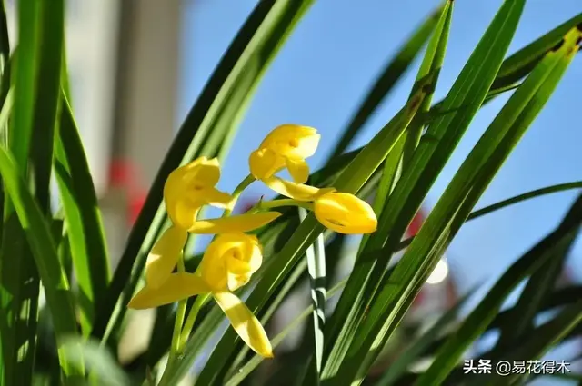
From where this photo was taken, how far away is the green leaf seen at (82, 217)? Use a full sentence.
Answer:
The distance between the camera and the green leaf seen at (82, 217) comes out to 38.1 centimeters.
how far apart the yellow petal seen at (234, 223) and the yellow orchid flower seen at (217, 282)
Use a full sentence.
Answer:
From the yellow petal seen at (234, 223) to the yellow orchid flower seen at (217, 282) it is 1.8 centimeters.
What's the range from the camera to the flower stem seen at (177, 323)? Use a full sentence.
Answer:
The camera is separated from the flower stem seen at (177, 323) by 30.0 centimeters.
